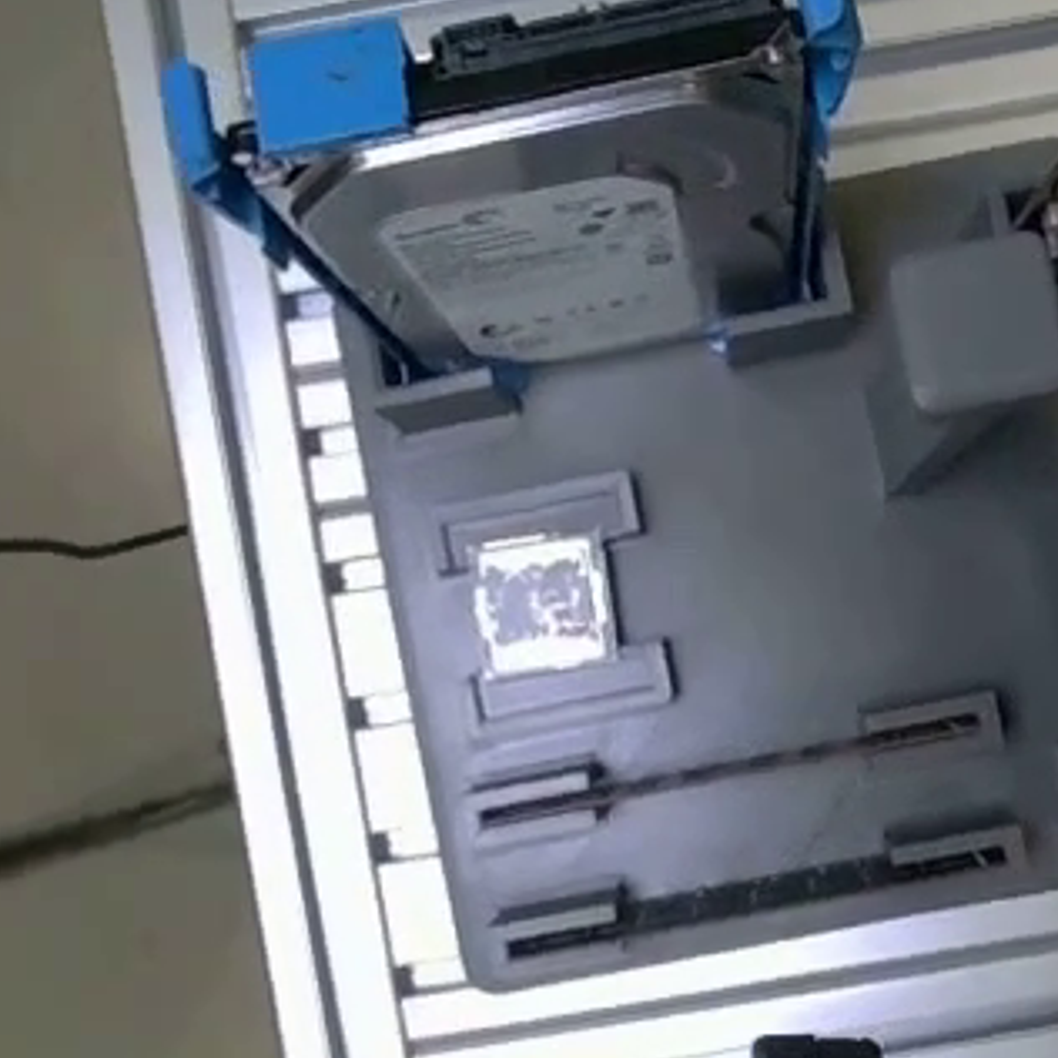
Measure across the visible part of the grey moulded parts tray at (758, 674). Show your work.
Real size: about 16.8 cm
Edge pixels: (716, 340), (825, 929)
Apparent size = sqrt((825 - 716)^2 + (929 - 340)^2) = 599 px
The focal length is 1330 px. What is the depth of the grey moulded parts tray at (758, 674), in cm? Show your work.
Depth = focal length * real size / apparent size = 1330 * 16.8 / 599 = 37.3 cm
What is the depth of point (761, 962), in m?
0.382
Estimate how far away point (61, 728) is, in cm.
118.8
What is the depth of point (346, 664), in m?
0.382
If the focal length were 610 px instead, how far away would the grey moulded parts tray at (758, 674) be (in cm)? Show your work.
Depth = focal length * real size / apparent size = 610 * 16.8 / 599 = 17.1 cm
